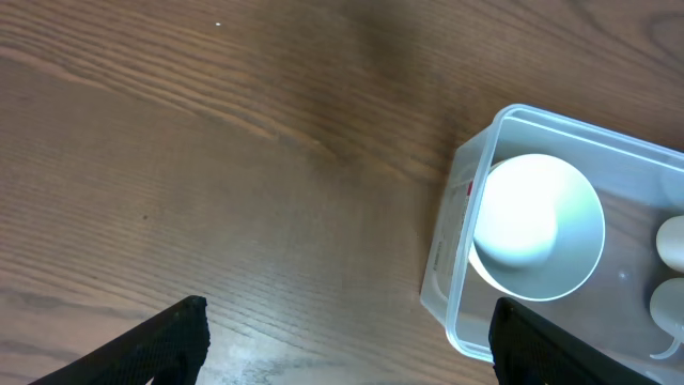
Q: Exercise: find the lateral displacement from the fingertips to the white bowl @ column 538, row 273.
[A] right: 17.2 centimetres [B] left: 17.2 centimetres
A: [A] right: 17.2 centimetres
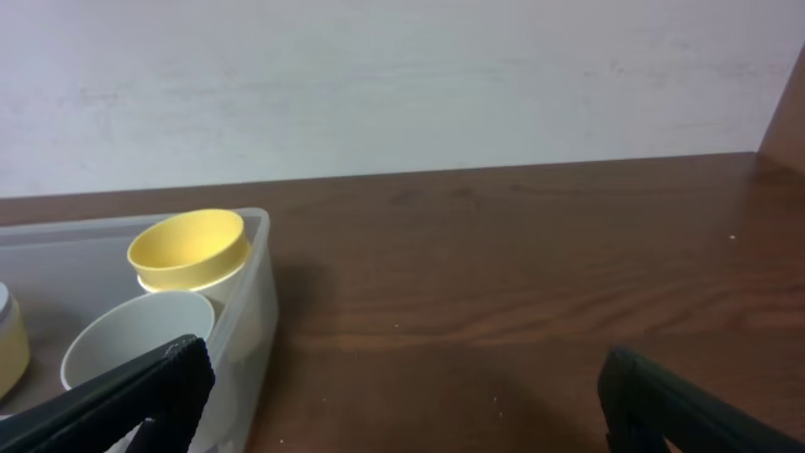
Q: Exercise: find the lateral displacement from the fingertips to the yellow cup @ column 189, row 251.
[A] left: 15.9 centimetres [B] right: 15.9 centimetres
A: [A] left: 15.9 centimetres
